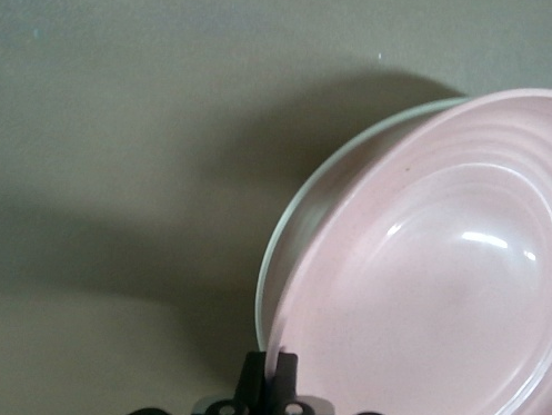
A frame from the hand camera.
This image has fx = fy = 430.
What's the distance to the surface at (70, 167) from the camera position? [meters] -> 0.19 m
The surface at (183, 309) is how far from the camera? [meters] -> 0.22 m
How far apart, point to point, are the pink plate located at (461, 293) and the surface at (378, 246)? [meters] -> 0.05 m
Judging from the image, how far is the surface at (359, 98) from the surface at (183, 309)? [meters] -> 0.14 m
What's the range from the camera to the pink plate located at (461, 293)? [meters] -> 0.20 m
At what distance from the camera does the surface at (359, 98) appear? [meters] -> 0.20 m
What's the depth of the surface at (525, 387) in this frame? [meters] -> 0.22 m
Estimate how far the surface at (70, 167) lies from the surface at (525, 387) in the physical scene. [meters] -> 0.25 m
